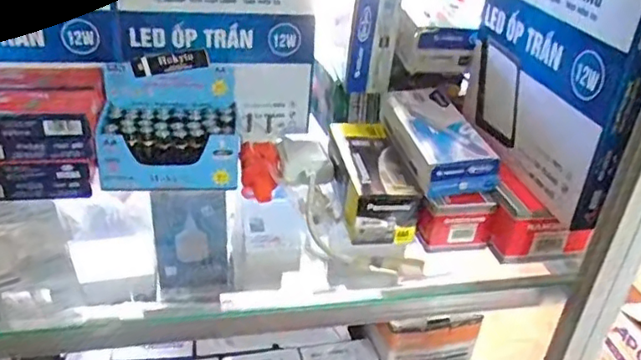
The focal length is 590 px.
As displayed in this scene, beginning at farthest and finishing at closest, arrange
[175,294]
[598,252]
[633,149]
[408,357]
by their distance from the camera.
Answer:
[175,294] > [408,357] > [598,252] > [633,149]

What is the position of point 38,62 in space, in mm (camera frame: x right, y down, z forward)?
(-249, -104, 520)

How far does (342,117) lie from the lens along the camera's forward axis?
61.1 cm

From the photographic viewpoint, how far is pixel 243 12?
1.822 ft

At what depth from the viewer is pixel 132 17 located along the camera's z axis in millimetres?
541

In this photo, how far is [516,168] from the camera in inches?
18.67

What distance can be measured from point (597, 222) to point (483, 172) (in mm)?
88

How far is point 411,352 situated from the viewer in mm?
633

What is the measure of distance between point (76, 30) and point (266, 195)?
0.761ft

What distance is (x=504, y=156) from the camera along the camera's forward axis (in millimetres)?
489

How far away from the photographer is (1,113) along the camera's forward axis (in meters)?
0.45

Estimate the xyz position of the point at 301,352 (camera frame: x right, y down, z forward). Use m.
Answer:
(-0.021, 0.191, 0.651)

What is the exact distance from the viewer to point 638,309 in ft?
4.67

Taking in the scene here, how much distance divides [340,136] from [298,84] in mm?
79

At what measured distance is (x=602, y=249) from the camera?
0.41 m

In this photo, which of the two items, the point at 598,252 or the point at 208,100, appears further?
the point at 208,100

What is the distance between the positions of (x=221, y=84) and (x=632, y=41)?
34.4 centimetres

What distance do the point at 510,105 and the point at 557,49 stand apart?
0.238 feet

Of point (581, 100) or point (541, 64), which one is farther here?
point (541, 64)

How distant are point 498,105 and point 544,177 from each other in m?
0.09

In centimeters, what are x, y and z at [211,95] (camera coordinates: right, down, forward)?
(-10.4, -8.1, 55.9)

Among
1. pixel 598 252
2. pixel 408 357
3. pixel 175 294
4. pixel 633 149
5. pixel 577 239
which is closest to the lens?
pixel 633 149

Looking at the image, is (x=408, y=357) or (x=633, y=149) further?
(x=408, y=357)
